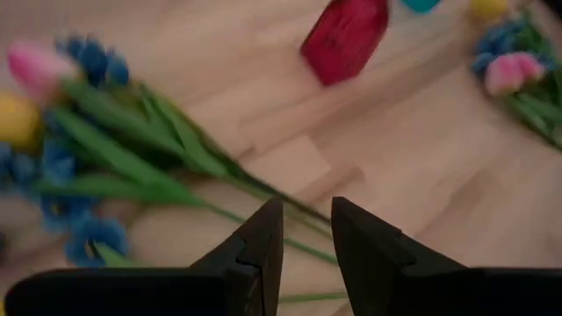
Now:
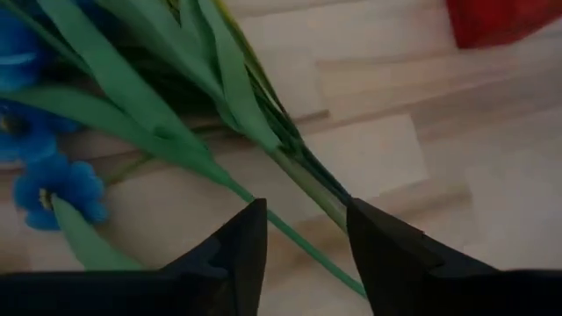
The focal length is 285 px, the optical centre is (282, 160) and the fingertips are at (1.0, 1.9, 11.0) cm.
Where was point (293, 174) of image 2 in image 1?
[243, 188]
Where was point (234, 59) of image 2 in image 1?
[187, 132]
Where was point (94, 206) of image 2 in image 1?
[121, 243]
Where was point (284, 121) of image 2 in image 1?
[228, 158]
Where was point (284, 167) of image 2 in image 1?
[237, 185]
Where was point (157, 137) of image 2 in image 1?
[151, 189]
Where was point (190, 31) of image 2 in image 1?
[157, 124]
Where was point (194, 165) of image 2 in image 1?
[180, 197]
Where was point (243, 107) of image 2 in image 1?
[198, 156]
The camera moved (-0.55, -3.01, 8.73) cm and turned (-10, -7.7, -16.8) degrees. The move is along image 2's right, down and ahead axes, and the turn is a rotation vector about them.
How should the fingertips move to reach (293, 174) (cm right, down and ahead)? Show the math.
Match in image 1: (243, 188)
Lens distortion: small
With the camera's turn undone = (243, 188) rotated by (10, 7.7, 16.8) degrees = (282, 132)
Parallax in y = 132 - 174 = -42 px
Pixels from centre = 132 - 160 = -28 px
Depth = (focal length · move down - pixels from centre · move ahead) / parallax = (285 · (-3.01) - (-28) · 8.73) / (-42) = (-857.85 - (-244.44)) / (-42) = -613.41 / (-42) = 14.6 cm
Right of the camera = (x - centre x) · depth / focal length = (293 - 282) · 14.6 / 285 = 0.6 cm
Down from the camera = (y - centre y) · depth / focal length = (174 - 160) · 14.6 / 285 = 0.7 cm
From the fingertips = (right, down, depth) - fingertips = (0.6, 0.7, 14.6) - (1.0, 1.9, 11.0) = (-0.4, -1.2, 3.6) cm
Would the fingertips close on that exact spot? no
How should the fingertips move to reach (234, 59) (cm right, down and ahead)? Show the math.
Match in image 1: (187, 132)
Lens distortion: small, but the shift is too small to rely on once the turn is undone
Depth by eye ≈ 12.1 cm
Right of the camera = (x - centre x) · depth / focal length = (234 - 282) · 12.1 / 285 = -2.0 cm
Down from the camera = (y - centre y) · depth / focal length = (59 - 160) · 12.1 / 285 = -4.3 cm
From the fingertips = (right, down, depth) - fingertips = (-2.0, -4.3, 12.1) - (1.0, 1.9, 11.0) = (-3.0, -6.2, 1.1) cm
Would the fingertips close on that exact spot? no
